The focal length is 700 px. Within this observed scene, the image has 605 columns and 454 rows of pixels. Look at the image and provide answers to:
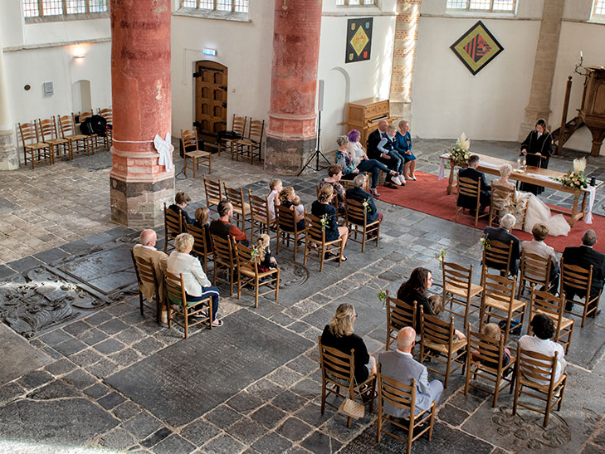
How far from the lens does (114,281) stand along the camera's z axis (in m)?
10.8

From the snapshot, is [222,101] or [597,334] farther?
[222,101]

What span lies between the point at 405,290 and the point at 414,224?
5331mm

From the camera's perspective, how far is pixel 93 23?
17.9 meters

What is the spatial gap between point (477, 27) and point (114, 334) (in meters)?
15.1

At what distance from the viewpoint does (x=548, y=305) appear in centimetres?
948

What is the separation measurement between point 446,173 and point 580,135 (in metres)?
5.75

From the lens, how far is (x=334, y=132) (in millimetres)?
18464

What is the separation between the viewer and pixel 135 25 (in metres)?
11.9

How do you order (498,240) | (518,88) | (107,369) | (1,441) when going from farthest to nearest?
(518,88)
(498,240)
(107,369)
(1,441)

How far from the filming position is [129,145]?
41.2 ft

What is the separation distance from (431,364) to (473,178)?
580 centimetres

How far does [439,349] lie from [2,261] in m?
7.24

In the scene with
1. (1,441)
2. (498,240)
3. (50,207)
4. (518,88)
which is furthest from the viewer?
(518,88)

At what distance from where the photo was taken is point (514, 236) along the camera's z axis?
1039 cm

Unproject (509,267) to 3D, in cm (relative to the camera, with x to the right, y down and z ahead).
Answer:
(314, 62, 1067)

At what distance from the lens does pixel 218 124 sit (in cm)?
1879

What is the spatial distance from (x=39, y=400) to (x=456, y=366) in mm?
4927

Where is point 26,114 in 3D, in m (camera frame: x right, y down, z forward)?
(-6.59, -2.68, 16.71)

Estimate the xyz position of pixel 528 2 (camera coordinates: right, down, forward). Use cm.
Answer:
(644, -642, 1979)

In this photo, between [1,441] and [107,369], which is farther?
[107,369]

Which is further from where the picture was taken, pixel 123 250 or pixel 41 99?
pixel 41 99

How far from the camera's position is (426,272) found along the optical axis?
8.48 meters
